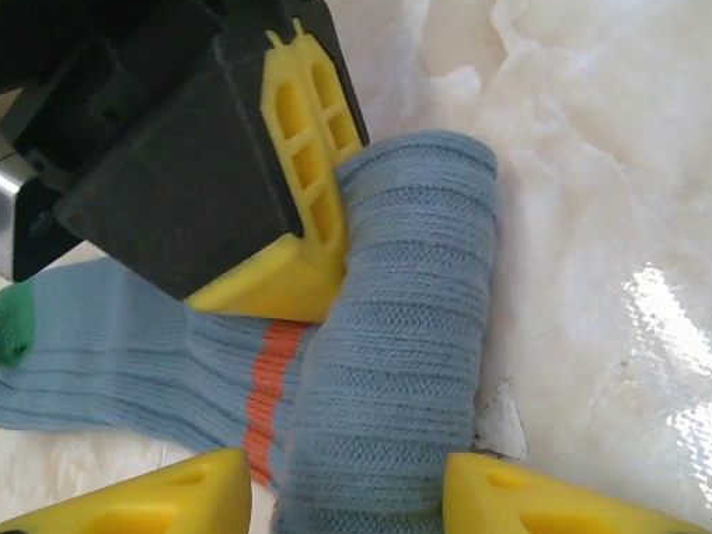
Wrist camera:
(1) In this picture, how far from the camera is point (44, 520)?
Solution: roughly 65 millimeters
(2) How far is the loose roll @ (393, 386) located from point (89, 295)?
Solution: roughly 163 millimeters
(3) depth of the loose roll @ (393, 386)
Solution: roughly 101 millimeters
(4) Estimate depth: point (223, 159).
Solution: roughly 98 millimeters
(5) Nearer to camera: point (362, 24), or point (317, 37)?
Solution: point (317, 37)
(6) Which one is more distant from the lens: point (89, 295) or point (618, 182)?
Solution: point (89, 295)
